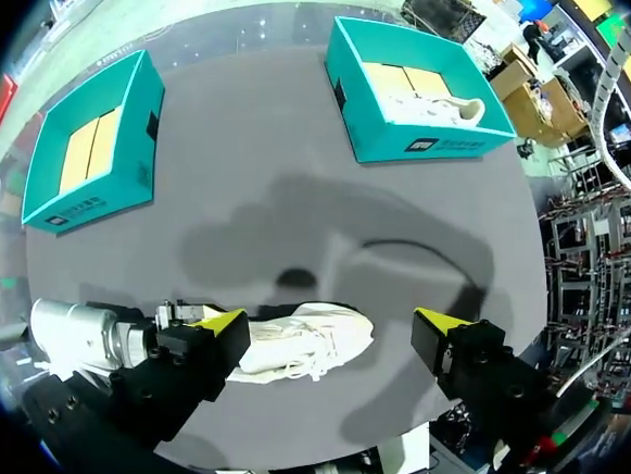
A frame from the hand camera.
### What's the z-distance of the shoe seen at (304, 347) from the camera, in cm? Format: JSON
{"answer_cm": 28.3}

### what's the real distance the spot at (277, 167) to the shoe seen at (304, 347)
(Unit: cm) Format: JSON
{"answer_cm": 29.5}

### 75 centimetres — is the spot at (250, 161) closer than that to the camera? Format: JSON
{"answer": true}

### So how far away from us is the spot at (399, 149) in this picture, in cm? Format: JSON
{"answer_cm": 37.0}

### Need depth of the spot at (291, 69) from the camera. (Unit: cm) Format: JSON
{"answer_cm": 42.5}

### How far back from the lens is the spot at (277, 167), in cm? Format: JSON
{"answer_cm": 39.2}

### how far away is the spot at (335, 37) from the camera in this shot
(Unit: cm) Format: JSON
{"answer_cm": 33.3}

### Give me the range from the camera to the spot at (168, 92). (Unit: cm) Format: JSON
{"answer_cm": 37.9}

